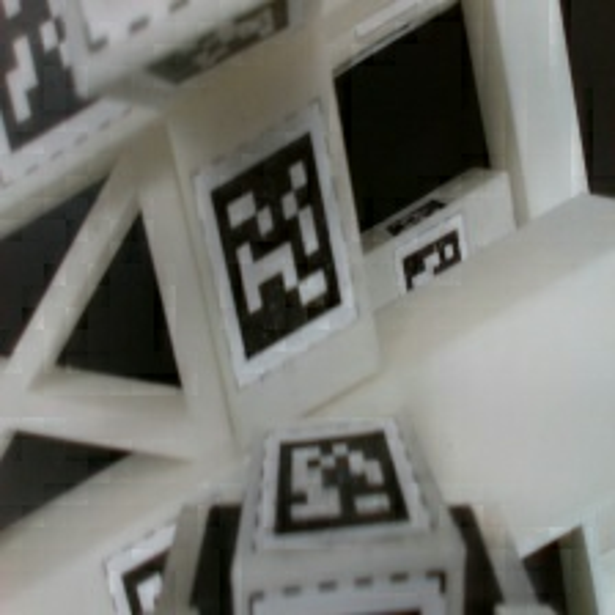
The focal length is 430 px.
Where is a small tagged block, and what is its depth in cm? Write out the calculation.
Location: (339, 517)
Edge pixels: (242, 517), (448, 517)
Span in pixels = 448 − 242 = 206 px
Physical span ≈ 2.8 cm
Distance = focal length × physical span ÷ span in pixels = 430 × 2.8 ÷ 206 = 5.8 cm
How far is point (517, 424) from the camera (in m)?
0.08
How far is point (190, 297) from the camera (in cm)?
8.8
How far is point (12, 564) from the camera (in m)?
0.10
